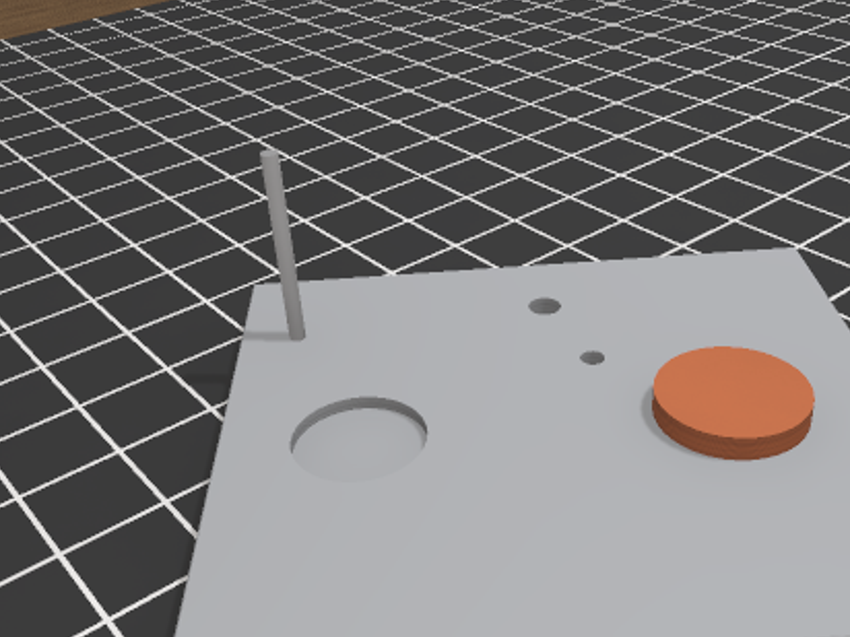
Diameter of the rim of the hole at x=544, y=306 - 1.0 centimetres
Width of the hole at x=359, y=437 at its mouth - 3.5 centimetres
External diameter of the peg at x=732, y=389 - 3.9 centimetres
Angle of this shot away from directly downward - 59°
